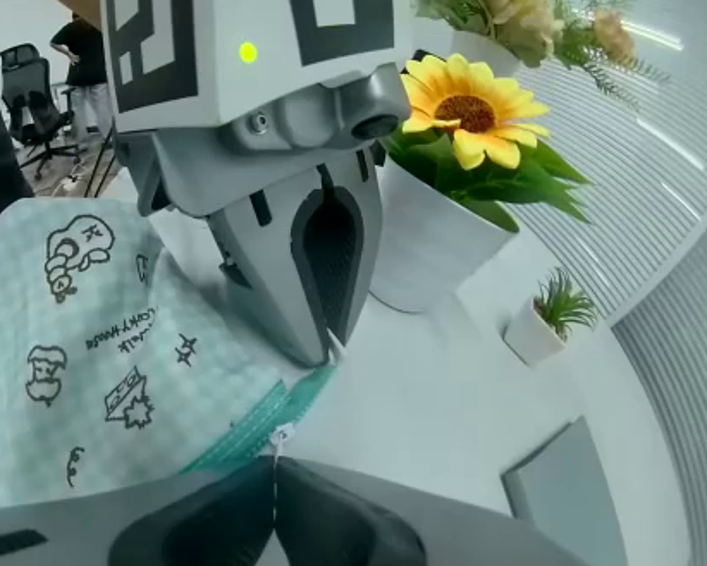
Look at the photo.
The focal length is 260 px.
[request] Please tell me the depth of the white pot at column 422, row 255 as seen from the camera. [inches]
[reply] Close to 6.9 inches.
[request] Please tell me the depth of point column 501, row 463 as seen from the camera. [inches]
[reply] Close to 6.0 inches.
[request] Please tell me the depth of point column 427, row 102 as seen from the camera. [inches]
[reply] Close to 6.0 inches.
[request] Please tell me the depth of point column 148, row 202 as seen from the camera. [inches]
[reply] Close to 3.0 inches.
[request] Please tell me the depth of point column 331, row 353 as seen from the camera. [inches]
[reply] Close to 5.6 inches.
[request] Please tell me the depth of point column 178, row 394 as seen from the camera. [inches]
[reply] Close to 3.2 inches.
